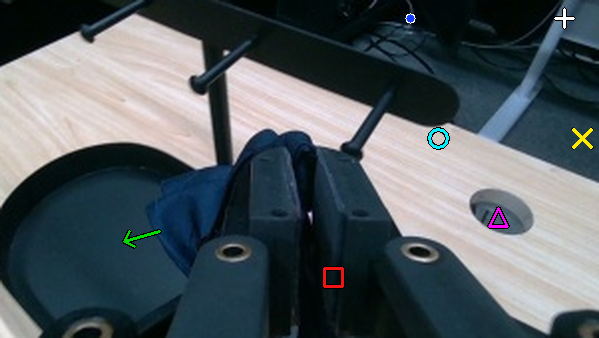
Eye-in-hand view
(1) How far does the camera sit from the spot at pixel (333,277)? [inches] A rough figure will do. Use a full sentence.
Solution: The depth of the spot at pixel (333,277) is 3 in.
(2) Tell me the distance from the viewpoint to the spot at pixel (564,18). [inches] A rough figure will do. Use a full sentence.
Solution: The scene depth at the spot at pixel (564,18) is 53 in.
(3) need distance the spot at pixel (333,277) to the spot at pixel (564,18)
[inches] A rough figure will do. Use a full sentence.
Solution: Taking depth into account, the spot at pixel (333,277) and the spot at pixel (564,18) are 61 in apart.
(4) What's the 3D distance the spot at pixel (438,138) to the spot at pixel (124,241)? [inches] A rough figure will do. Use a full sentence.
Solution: The distance separating the spot at pixel (438,138) and the spot at pixel (124,241) is roughly 12 in.
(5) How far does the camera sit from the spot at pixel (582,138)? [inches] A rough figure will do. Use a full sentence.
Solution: Relative to the camera, the spot at pixel (582,138) sits at a depth of 57 in.
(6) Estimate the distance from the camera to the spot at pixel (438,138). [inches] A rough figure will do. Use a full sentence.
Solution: The scene depth at the spot at pixel (438,138) is 17 in.
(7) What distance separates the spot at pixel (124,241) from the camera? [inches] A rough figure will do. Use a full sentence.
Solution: From where the picture was taken, the spot at pixel (124,241) is about 13 in away.
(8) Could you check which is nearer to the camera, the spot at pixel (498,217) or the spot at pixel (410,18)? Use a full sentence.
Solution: Depth-wise, of the spot at pixel (498,217) and the spot at pixel (410,18), the nearer is the spot at pixel (498,217).
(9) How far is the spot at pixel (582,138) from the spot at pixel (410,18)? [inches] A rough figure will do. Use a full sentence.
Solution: Between the spot at pixel (582,138) and the spot at pixel (410,18), the distance is 31 in.
